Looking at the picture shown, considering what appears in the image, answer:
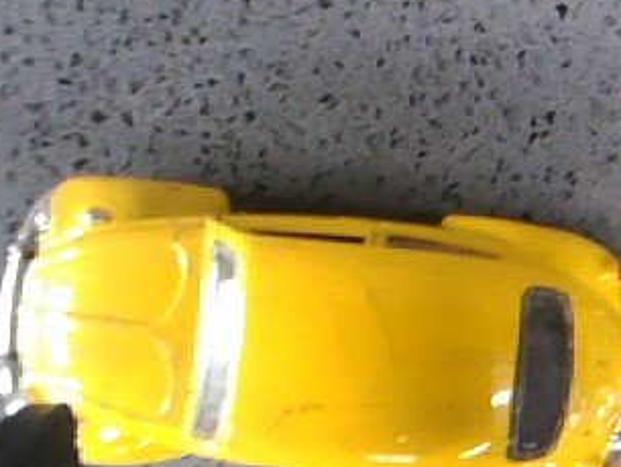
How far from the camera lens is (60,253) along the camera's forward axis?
6.58 inches

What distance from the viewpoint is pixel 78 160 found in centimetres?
19.3

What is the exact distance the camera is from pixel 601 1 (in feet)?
0.618

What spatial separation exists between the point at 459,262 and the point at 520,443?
3.1 cm

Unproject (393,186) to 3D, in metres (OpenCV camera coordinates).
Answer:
(0.016, -0.009, 0.190)

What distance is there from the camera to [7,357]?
0.181 metres

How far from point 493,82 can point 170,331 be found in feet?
0.256

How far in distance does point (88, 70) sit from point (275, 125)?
0.037 m

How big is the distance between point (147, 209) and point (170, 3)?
1.73 inches

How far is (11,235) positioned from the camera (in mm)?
193

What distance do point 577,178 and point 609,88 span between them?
0.018 m

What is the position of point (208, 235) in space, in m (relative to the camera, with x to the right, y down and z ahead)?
(-0.016, 0.000, 0.162)

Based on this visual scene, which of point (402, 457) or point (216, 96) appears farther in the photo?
point (216, 96)

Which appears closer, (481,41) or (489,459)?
(489,459)

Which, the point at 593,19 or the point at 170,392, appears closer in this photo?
the point at 170,392

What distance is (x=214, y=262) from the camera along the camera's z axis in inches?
6.29

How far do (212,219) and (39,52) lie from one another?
55 millimetres

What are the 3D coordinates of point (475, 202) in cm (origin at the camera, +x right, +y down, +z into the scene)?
(3.1, -0.6, 18.9)

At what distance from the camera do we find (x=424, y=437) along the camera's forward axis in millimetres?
157

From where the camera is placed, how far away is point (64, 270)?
165 mm

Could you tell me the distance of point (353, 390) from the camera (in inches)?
6.15
